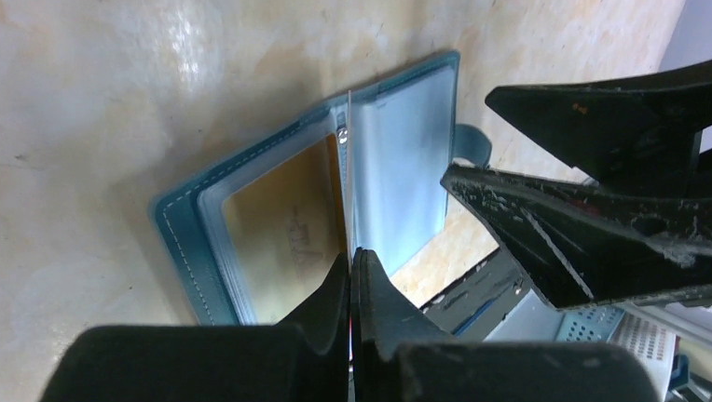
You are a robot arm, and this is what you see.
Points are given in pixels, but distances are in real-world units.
[INFO] pixel (x=160, y=98) to pixel (x=611, y=28) straight line: 40.7 centimeters.
[INFO] pixel (x=562, y=210) depth from viewpoint: 15.3 centimeters.
[INFO] measured depth of pixel (x=296, y=230): 15.7 centimeters.
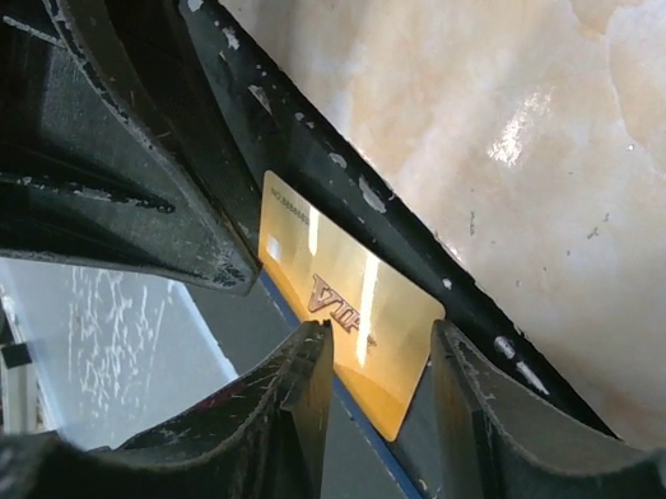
[INFO] pixel (x=614, y=220) to pixel (x=595, y=210) straight line: 0.4 centimeters.
[INFO] pixel (x=218, y=8) depth from viewpoint: 21.9 centimeters.
[INFO] measured depth of pixel (x=614, y=220): 10.5 centimeters.
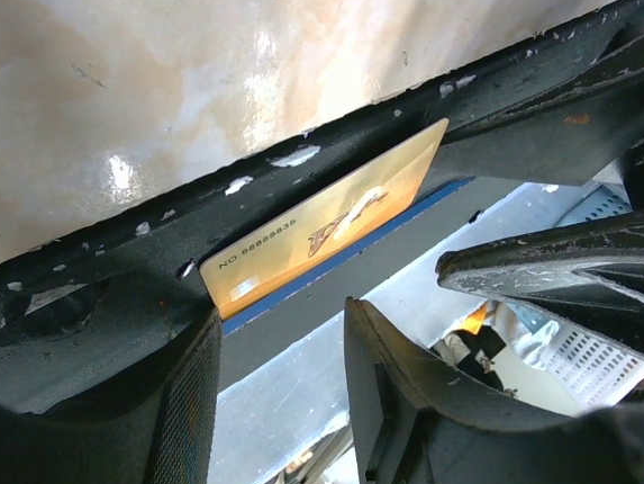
[INFO] pixel (x=392, y=195) to pixel (x=475, y=408) straight line: 10.6 centimeters.
[INFO] pixel (x=395, y=161) depth from viewpoint: 15.0 centimeters.
[INFO] measured depth of pixel (x=21, y=126): 6.6 centimeters.
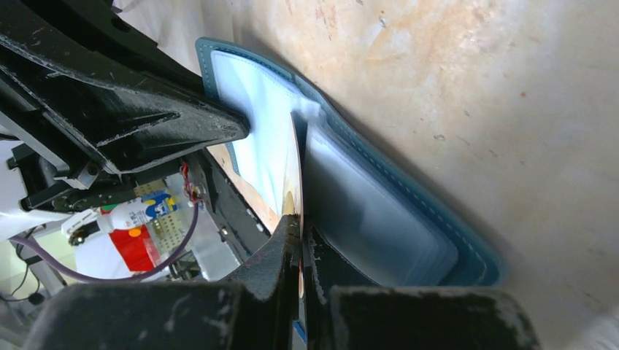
[INFO] pixel (x=423, y=60) to pixel (x=498, y=241) straight line: 5.1 centimeters.
[INFO] pixel (x=152, y=232) depth from viewpoint: 80.2 centimeters.
[INFO] measured depth of pixel (x=414, y=315): 3.2 centimeters.
